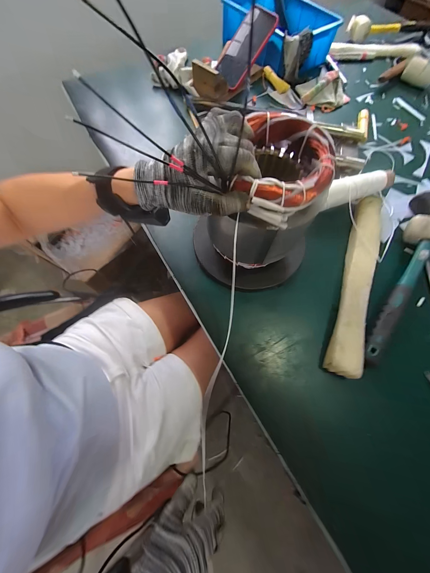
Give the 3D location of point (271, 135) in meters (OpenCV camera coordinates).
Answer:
(0.071, -0.188, 0.258)

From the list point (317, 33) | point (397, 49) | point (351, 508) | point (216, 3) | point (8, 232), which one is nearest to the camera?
point (8, 232)

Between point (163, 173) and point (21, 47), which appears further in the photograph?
point (21, 47)

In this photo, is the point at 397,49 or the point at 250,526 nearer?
the point at 397,49

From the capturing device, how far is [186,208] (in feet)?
0.734

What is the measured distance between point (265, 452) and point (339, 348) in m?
0.781

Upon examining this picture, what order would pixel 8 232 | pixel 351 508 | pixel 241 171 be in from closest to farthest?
pixel 241 171, pixel 8 232, pixel 351 508

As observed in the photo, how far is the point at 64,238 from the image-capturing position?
0.946 m

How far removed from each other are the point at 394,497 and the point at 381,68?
3.521ft

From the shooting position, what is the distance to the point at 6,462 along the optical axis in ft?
0.577

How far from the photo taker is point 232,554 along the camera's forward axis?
0.692 m

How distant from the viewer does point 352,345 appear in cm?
28.6

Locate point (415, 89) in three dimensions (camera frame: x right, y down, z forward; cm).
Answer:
(55.4, -54.4, 57.3)

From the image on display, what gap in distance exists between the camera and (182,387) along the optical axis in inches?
17.23

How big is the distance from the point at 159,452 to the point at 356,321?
0.420 m

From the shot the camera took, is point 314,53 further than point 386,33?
No

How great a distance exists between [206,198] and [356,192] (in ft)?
1.031

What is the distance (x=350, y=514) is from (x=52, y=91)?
2148mm

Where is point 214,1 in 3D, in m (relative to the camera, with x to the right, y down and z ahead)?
(-0.004, -1.635, 1.192)

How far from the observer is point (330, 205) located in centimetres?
38.5

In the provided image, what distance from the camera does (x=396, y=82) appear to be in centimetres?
57.9

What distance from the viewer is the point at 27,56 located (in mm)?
1064

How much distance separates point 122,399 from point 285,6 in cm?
109.7
